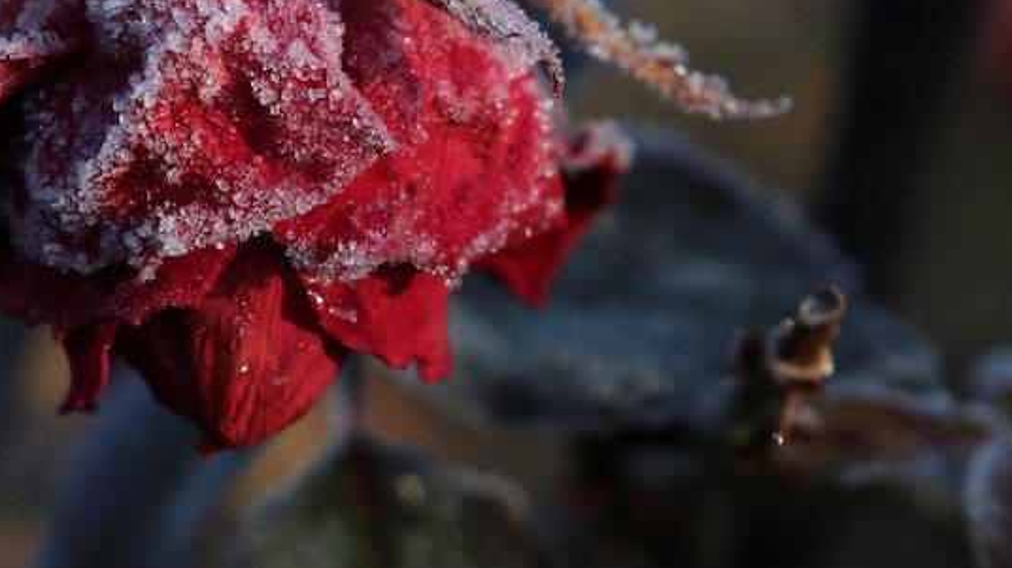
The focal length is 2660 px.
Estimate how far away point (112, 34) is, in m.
0.150
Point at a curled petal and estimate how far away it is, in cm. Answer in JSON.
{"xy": [437, 138], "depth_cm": 15.1}
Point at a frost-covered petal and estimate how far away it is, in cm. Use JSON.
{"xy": [191, 97], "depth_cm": 14.7}
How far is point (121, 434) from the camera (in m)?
0.193
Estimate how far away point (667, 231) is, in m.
0.201
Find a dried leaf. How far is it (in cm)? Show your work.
Location: (665, 306)
Endpoints: (457, 355), (858, 268)
Size in pixels = sqrt((858 - 457)^2 + (355 - 268)^2) = 410 px
True size: about 3.0 cm
Distance from the camera = focal length * true size / size in pixels = 2660 * 3.0 / 410 = 19.5 cm
